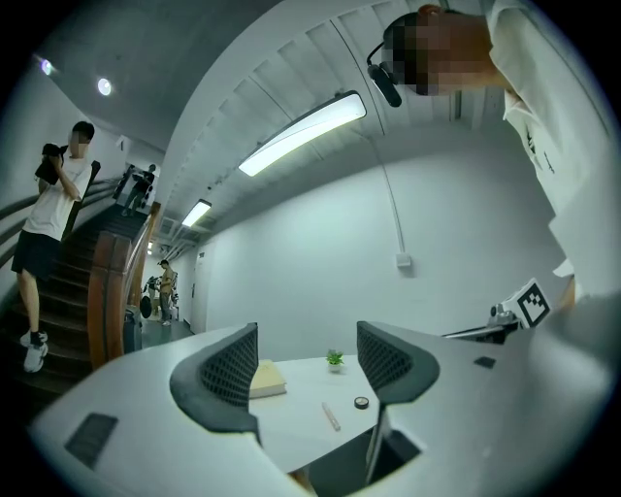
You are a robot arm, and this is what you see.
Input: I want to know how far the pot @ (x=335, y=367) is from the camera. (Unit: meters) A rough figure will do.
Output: 0.60 m, roughly.
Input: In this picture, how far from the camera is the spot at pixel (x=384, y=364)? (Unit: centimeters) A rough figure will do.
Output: I'd say 7 cm.
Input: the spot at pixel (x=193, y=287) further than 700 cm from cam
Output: No
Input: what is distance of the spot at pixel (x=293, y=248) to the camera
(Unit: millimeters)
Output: Looks like 1522 mm.
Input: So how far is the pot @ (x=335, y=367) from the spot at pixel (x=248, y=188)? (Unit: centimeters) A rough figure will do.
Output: Best guess: 249 cm.
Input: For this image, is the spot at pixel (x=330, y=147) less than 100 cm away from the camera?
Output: No
